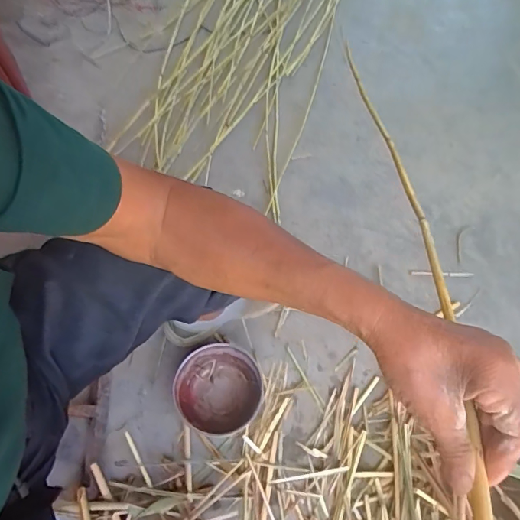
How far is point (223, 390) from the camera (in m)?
0.773
